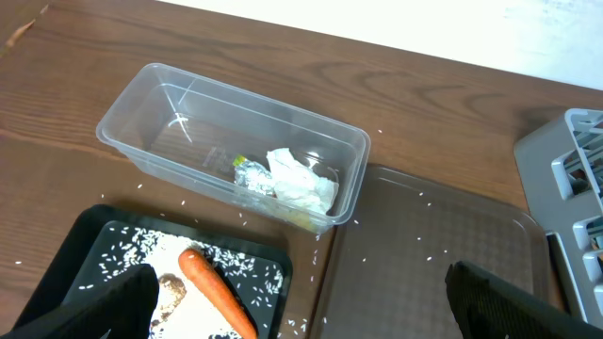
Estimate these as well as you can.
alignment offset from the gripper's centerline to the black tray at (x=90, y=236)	Left 27 cm; down 18 cm
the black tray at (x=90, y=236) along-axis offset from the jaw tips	24 cm
